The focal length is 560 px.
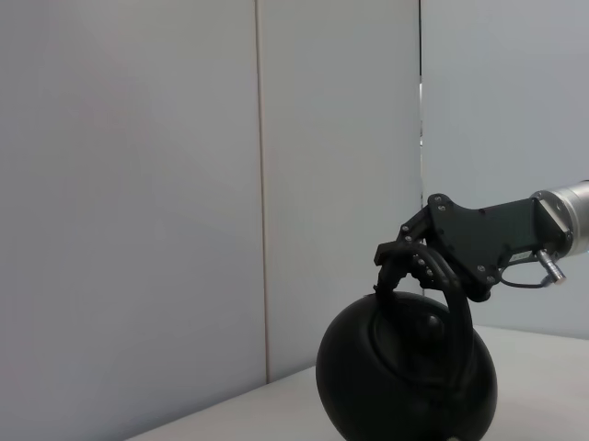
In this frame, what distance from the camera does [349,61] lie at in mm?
804

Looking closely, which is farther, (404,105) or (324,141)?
(404,105)

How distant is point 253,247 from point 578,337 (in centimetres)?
53.0

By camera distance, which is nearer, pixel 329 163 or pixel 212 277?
pixel 212 277

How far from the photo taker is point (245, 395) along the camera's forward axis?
639 millimetres

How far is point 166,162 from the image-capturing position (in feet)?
1.846

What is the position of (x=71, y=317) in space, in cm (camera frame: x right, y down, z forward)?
(-18.8, 8.3, 49.0)

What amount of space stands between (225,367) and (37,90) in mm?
345

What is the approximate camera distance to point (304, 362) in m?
0.731

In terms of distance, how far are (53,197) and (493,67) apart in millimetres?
700

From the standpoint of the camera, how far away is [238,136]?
0.638 meters

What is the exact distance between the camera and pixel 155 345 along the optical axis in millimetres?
556

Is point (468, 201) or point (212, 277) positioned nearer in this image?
point (212, 277)

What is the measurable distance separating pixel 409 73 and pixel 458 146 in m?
0.148

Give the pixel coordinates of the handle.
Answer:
[451, 303]

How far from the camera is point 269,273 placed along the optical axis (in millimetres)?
679

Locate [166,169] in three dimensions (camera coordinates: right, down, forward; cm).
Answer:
(-12.2, -5.3, 56.3)

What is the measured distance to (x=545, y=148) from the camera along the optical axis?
33.37 inches
